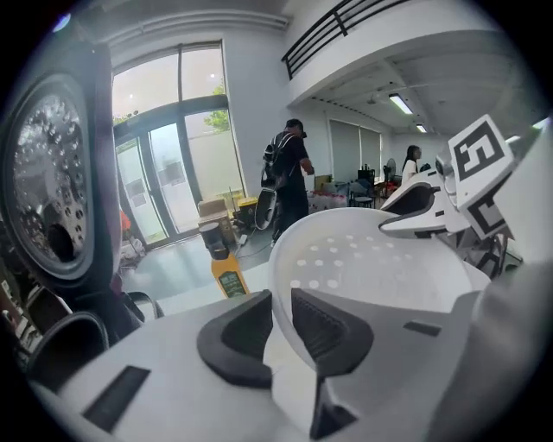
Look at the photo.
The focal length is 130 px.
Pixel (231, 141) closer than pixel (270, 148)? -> no
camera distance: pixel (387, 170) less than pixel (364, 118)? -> no
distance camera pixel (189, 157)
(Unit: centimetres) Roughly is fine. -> 204 cm
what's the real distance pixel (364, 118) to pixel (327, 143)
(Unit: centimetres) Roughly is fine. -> 209 cm
